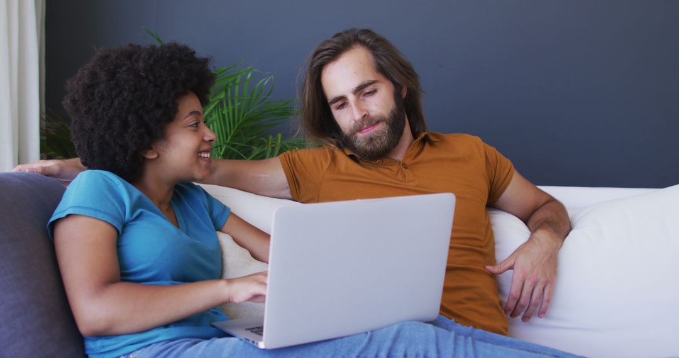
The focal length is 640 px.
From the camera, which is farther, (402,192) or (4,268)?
(402,192)

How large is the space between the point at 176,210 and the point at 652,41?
2.49 meters

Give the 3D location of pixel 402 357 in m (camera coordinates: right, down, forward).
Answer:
(0.11, 0.31, 1.13)

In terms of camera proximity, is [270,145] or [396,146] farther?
[270,145]

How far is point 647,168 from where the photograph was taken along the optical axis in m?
3.04

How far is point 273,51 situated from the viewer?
2.96 metres

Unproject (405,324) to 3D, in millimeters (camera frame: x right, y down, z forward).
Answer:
(123, 269, 1184)

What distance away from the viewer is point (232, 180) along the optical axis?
1.87 meters

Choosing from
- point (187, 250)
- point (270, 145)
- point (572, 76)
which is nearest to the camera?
point (187, 250)

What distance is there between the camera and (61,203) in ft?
4.04

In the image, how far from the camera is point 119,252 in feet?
4.11

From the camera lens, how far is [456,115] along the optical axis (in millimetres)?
3031

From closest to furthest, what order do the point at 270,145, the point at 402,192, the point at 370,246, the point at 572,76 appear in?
the point at 370,246 → the point at 402,192 → the point at 270,145 → the point at 572,76

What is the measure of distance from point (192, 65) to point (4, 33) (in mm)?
1211

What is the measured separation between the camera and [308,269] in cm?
106

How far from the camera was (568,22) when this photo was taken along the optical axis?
118 inches

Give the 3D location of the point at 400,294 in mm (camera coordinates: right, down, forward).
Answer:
(114, 215, 1187)

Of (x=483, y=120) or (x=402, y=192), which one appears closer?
(x=402, y=192)

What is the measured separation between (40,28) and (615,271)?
2399 mm

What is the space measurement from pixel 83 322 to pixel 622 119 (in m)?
2.64

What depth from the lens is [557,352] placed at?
4.23 ft

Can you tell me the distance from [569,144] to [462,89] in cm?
57

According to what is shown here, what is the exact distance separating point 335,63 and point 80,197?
1.00m
